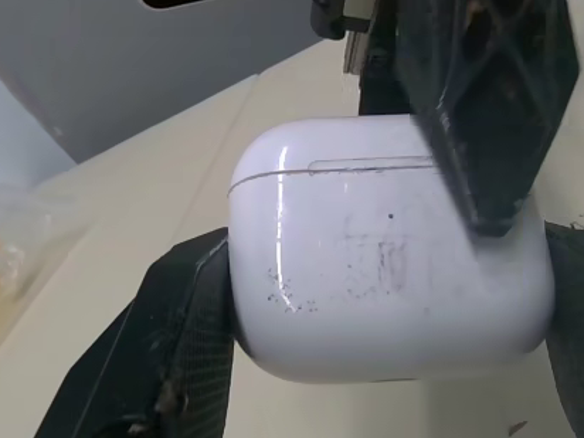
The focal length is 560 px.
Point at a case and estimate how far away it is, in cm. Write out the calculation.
Position in the image: (383, 251)
Edge pixels: (230, 256), (546, 238)
Apparent size = √((546 - 230)² + (256 - 238)²) = 317 px
Actual size ≈ 4.8 cm
Depth = focal length · actual size / apparent size = 560 · 4.8 / 317 = 8.5 cm
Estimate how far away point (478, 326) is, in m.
0.078
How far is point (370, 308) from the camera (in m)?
0.078
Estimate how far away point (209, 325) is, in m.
0.077
